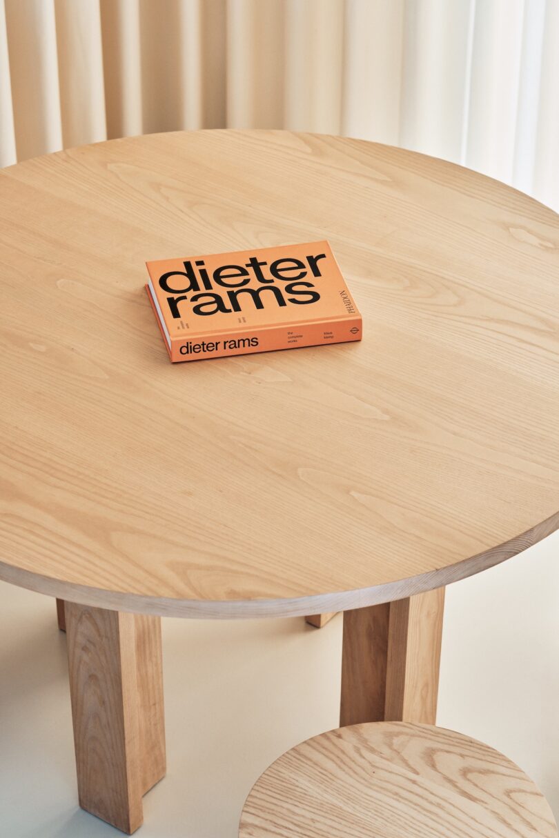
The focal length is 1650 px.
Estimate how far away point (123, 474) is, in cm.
186.3
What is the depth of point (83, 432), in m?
1.921
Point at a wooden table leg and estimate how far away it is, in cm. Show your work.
Position in the image: (116, 710)
Edges: (110, 612), (124, 831)
Apparent size = √((124 − 110)² + (831 − 612)²) = 219 px
True size ≈ 30.0 cm
Distance = focal length × true size / apparent size = 1650 × 30.0 / 219 = 226.0 cm
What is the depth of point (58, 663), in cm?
261.7
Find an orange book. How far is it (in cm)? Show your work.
Position in the image: (251, 302)
Edges: (152, 305), (352, 298)
Apparent size = √((352 − 152)² + (305 − 298)²) = 200 px
True size ≈ 25.5 cm
Distance = focal length × true size / apparent size = 1650 × 25.5 / 200 = 210.4 cm
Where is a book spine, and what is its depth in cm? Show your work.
Position in the image: (267, 338)
Edges: (170, 352), (361, 327)
Apparent size = √((361 − 170)² + (352 − 327)²) = 193 px
True size ≈ 24.2 cm
Distance = focal length × true size / apparent size = 1650 × 24.2 / 193 = 206.9 cm
